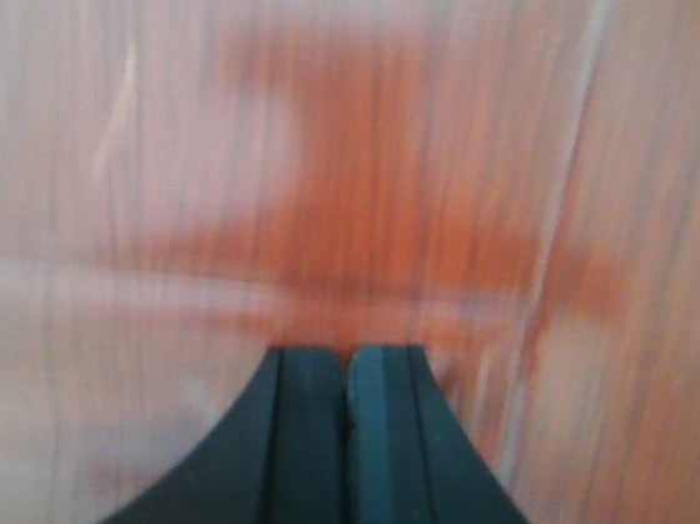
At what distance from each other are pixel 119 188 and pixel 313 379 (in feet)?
0.16

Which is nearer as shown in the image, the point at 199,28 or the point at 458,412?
the point at 199,28

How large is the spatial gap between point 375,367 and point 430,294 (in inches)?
0.83

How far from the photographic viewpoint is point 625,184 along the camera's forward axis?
0.365ft

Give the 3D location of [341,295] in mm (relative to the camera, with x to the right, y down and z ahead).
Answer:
(-2, 6, 118)

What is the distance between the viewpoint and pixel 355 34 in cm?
10.2

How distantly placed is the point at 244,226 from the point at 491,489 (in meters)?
0.06

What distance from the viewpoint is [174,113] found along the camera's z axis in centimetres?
10.7

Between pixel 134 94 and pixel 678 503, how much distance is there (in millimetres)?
136

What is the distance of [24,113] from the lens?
107 mm

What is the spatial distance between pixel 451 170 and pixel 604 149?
2.7cm

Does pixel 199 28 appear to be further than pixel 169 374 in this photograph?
No

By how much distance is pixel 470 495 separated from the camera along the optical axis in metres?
0.07

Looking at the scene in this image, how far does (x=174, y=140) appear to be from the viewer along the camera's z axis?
0.11 metres

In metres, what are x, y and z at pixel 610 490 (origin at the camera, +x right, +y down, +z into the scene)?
(0.054, 0.048, 0.132)

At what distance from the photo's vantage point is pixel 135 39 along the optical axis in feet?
0.34

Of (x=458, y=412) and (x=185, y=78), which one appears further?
(x=458, y=412)

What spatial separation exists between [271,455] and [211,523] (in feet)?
0.06

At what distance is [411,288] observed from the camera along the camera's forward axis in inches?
4.62

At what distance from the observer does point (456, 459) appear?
3.16 inches

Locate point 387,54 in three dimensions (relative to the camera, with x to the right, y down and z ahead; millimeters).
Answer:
(6, -35, 103)
